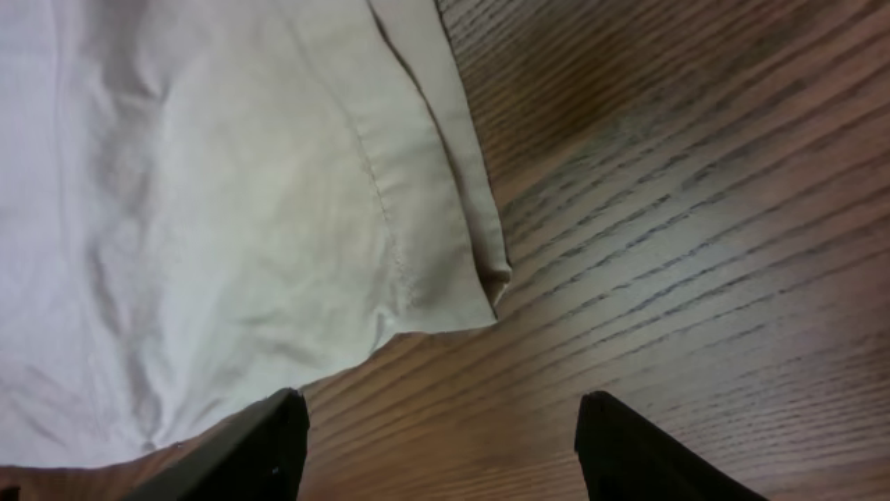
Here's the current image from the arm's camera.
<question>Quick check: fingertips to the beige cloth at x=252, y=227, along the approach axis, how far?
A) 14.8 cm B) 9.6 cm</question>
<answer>B) 9.6 cm</answer>
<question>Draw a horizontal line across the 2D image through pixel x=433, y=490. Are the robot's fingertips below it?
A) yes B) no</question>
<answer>B) no</answer>
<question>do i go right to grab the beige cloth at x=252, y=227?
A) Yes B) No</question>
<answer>B) No</answer>
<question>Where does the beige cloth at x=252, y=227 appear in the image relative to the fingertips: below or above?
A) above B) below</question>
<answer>A) above</answer>
